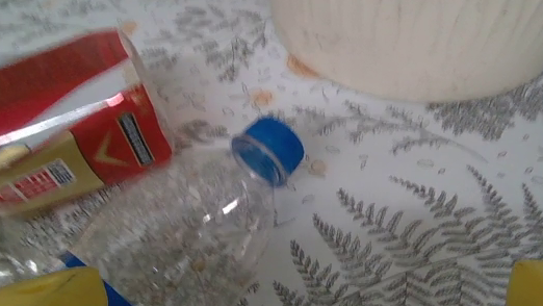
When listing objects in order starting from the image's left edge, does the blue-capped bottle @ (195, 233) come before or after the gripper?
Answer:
before
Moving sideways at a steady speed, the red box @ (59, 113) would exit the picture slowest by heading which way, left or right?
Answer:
right
